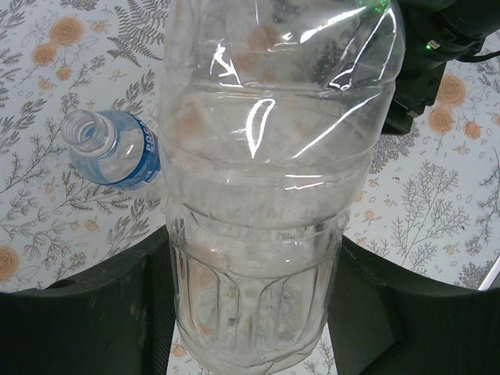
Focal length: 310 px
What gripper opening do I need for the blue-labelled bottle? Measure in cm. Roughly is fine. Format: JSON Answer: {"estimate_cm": 7}
